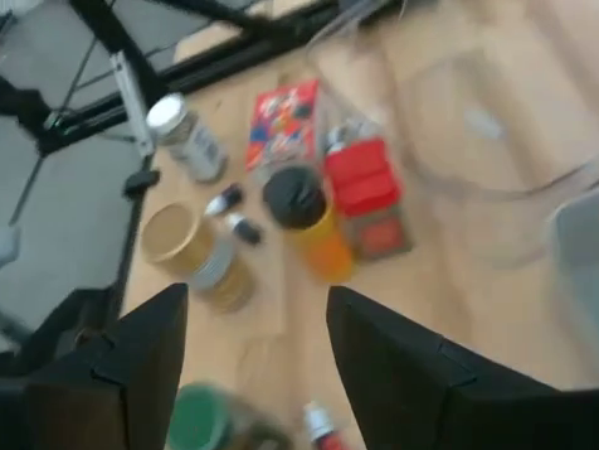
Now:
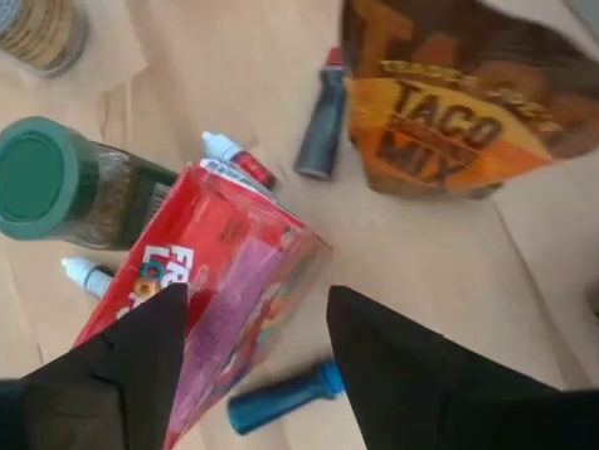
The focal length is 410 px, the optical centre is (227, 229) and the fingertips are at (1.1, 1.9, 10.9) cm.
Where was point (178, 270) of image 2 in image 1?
out of view
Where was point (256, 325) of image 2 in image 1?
out of view
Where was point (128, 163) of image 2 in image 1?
[251, 424]
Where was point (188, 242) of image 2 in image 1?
out of view
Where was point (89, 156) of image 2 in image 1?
[230, 419]
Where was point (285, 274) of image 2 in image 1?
out of view
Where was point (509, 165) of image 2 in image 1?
out of view
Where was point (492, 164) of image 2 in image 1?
out of view
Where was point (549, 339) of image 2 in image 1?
out of view
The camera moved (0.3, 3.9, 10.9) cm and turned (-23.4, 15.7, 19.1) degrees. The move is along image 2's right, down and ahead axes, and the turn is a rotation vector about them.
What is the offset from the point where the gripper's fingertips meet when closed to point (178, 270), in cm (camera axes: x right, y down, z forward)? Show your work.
Match in image 1: out of view, so can't triangulate
Estimated depth ≈ 11.0 cm
Right of the camera = (x - centre x) × depth / focal length = (178 - 227) × 11.0 / 410 = -1.3 cm
Down from the camera = (y - centre y) × depth / focal length = (270 - 229) × 11.0 / 410 = 1.1 cm
From the fingertips = (right, down, depth) - fingertips = (-1.3, 1.1, 11.0) - (1.1, 1.9, 10.9) = (-2.4, -0.8, 0.1) cm
Between the fingers? maybe
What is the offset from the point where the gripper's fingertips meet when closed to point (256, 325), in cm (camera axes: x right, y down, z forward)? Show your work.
Match in image 1: out of view, so can't triangulate
Estimated depth ≈ 11.2 cm
Right of the camera = (x - centre x) × depth / focal length = (256 - 227) × 11.2 / 410 = 0.8 cm
Down from the camera = (y - centre y) × depth / focal length = (325 - 229) × 11.2 / 410 = 2.6 cm
From the fingertips = (right, down, depth) - fingertips = (0.8, 2.6, 11.2) - (1.1, 1.9, 10.9) = (-0.3, 0.7, 0.3) cm
Between the fingers? yes
